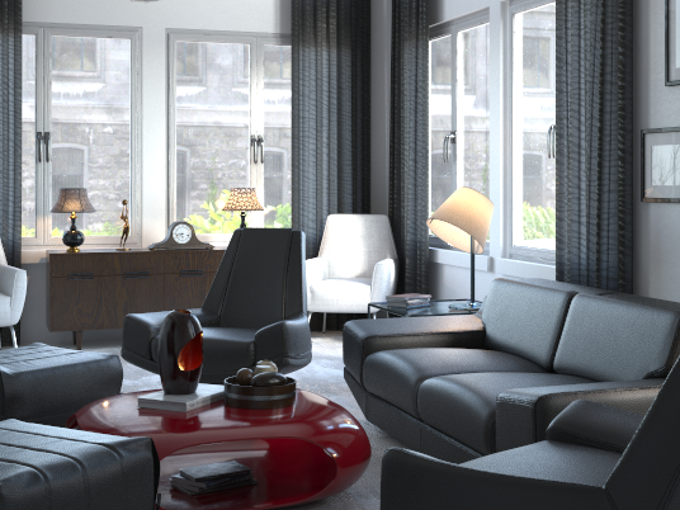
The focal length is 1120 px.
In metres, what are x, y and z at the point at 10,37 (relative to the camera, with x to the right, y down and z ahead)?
(-2.10, -1.39, 7.21)

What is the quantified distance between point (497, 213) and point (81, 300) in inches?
103

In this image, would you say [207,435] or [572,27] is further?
[572,27]

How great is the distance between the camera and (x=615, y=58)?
5.09m

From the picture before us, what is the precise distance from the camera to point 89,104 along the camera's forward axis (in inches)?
295

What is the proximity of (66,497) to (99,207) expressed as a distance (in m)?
4.96

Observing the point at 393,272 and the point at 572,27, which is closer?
the point at 572,27

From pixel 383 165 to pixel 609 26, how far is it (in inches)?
126

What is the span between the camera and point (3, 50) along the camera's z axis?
282 inches

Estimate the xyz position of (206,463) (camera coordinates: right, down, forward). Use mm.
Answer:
(-486, 759, 4197)

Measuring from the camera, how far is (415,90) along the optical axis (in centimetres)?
737

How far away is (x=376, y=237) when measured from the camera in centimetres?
770

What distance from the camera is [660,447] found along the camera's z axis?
7.39 ft

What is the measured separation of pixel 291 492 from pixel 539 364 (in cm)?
117

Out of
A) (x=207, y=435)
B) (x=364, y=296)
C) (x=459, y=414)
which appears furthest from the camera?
(x=364, y=296)

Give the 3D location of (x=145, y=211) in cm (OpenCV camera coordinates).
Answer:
(-131, -30, 763)

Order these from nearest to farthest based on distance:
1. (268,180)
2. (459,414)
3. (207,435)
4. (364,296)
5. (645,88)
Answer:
(207,435), (459,414), (645,88), (364,296), (268,180)

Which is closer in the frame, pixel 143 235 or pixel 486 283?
pixel 486 283

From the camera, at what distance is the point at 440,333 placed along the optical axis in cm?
487

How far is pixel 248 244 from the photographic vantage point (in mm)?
5641

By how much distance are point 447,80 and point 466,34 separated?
1.33 ft

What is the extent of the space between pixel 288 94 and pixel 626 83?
3349 millimetres

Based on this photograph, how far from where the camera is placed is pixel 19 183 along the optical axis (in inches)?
285
